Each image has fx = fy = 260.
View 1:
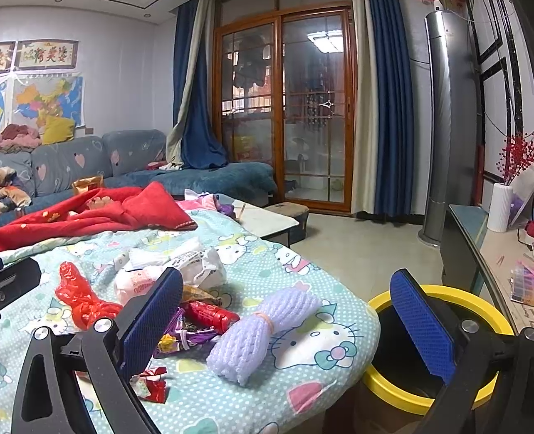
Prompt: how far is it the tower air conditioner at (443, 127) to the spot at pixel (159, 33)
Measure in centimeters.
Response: 378

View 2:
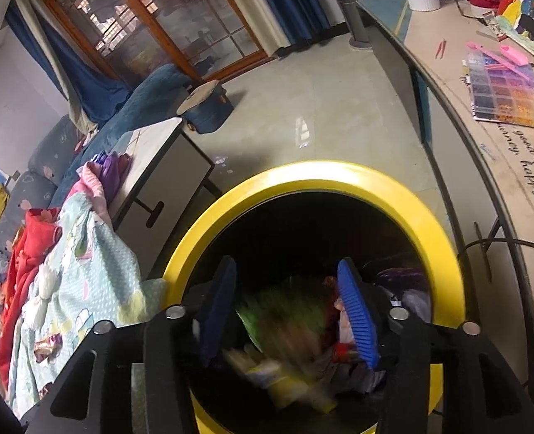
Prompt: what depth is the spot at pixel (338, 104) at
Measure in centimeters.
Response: 109

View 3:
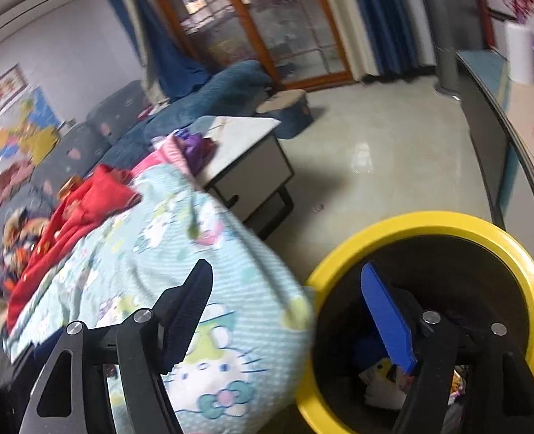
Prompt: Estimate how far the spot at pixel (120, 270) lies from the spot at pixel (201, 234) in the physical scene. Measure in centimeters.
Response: 18

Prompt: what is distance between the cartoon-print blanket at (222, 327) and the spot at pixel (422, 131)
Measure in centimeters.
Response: 135

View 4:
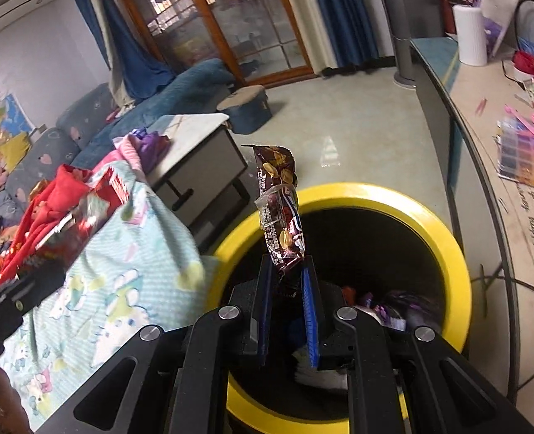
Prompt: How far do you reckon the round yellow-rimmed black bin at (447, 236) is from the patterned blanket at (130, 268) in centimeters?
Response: 32

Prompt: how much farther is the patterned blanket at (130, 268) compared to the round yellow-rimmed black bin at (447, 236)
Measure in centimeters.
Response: 7

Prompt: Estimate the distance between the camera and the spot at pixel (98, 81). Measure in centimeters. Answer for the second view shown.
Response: 190

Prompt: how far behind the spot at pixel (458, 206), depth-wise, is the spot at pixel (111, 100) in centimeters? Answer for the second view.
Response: 158

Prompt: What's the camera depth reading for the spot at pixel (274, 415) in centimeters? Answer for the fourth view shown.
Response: 16

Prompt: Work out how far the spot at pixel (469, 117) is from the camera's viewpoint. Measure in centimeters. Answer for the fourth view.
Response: 37

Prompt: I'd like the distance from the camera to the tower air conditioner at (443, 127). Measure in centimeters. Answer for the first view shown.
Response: 137

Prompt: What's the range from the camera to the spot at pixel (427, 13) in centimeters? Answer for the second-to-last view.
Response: 89

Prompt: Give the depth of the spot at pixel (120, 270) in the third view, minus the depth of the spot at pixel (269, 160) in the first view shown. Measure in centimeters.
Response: -239

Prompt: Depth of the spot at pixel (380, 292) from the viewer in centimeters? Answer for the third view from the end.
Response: 9

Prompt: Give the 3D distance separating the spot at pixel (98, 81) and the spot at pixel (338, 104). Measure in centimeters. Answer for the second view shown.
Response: 237

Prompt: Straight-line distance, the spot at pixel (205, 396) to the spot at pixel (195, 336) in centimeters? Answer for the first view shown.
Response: 6

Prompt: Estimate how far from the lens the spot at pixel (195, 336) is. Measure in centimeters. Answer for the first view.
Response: 23

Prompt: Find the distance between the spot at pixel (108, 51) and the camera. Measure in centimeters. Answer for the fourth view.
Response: 176

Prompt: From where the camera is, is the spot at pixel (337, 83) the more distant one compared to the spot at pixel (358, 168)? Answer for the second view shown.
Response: Yes.

